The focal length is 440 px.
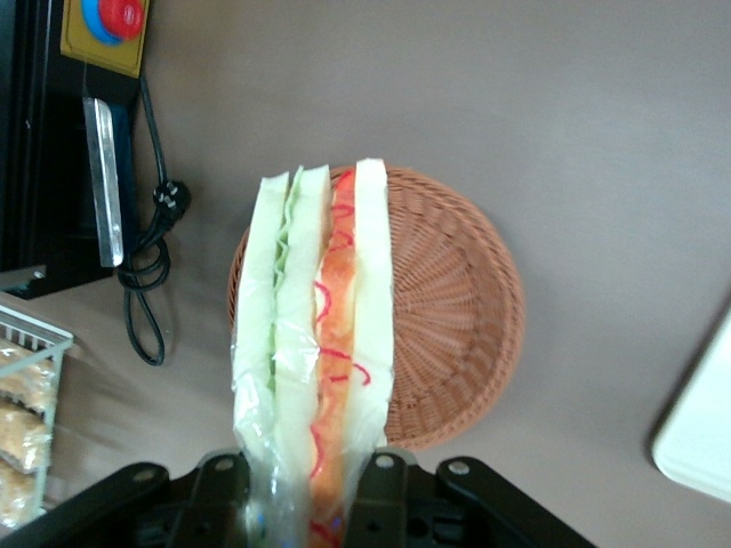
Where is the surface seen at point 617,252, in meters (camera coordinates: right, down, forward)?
(0.239, -0.026, 0.424)

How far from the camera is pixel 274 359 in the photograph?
4.72 inches

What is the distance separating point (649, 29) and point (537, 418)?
383 millimetres

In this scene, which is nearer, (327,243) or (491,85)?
(327,243)

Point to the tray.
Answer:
(703,440)

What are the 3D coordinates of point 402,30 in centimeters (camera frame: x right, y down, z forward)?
(3.2, -23.6, 41.6)

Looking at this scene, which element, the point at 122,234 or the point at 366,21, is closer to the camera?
the point at 366,21

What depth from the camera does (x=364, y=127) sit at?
1.451 feet

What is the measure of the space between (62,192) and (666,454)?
655 millimetres

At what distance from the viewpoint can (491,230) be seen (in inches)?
15.23

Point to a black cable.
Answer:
(147, 285)

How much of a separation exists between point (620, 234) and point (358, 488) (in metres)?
0.41

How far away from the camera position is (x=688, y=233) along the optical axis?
408 mm

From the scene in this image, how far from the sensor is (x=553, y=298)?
0.45 meters

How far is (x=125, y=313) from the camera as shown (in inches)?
21.19

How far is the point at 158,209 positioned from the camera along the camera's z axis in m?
0.49

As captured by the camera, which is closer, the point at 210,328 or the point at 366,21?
the point at 366,21

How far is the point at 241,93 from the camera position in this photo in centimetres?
45.8

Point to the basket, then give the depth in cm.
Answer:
(452, 298), 44.9 cm

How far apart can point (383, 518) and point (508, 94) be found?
41.2 centimetres

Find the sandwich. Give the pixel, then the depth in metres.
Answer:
(319,344), 0.121 metres
